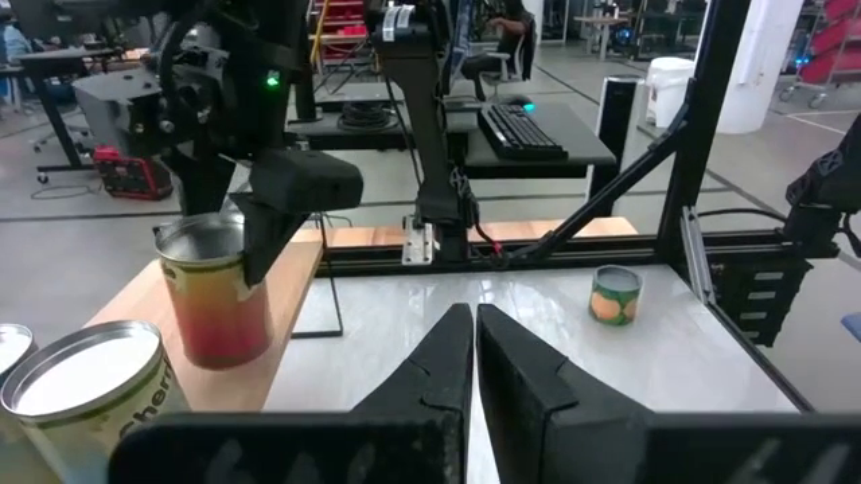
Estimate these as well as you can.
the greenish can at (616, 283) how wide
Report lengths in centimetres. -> My estimate is 6 cm.
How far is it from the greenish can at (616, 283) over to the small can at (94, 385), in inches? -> I'd say 22 in.
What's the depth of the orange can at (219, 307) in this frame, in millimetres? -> About 309 mm from the camera.
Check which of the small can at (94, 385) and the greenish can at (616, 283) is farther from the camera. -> The greenish can, by depth.
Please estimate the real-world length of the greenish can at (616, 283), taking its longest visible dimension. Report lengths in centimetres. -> I'd say 8 cm.
